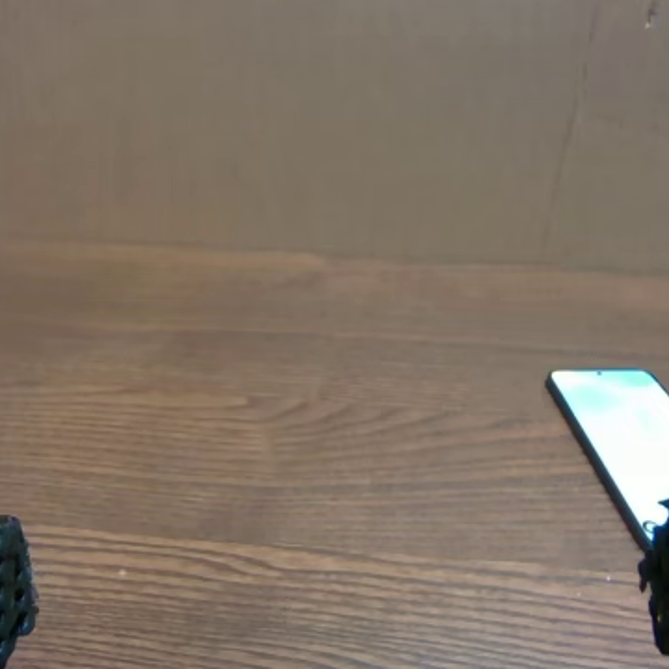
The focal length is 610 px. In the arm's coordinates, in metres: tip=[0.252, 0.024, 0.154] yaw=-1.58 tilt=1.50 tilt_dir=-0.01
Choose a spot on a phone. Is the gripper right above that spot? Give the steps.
Phone: pixel (658, 463)
Spot straight below the gripper: below the image
Offset right in the image ≈ 0.198 m
Offset up in the image ≈ 0.195 m
Image right, in the arm's axes = (cos(yaw), sin(yaw)) = (cos(-1.58), sin(-1.58)) = (-0.009, -1.000)
Image up, in the arm's axes = (-sin(yaw), cos(yaw)) = (1.000, -0.009)
Move = offset right * image right + offset up * image up = 0.198 * (-0.009, -1.000) + 0.195 * (1.000, -0.009) = (0.193, -0.200) m
Goal = tip + move = (0.252, 0.024) + (0.193, -0.200) = (0.445, -0.176) m
Distance to move = sqrt(0.193^2 + (-0.200)^2) = 0.278 m
Lined up (within 0.02 m)? 0.278 >= 0.02, so no
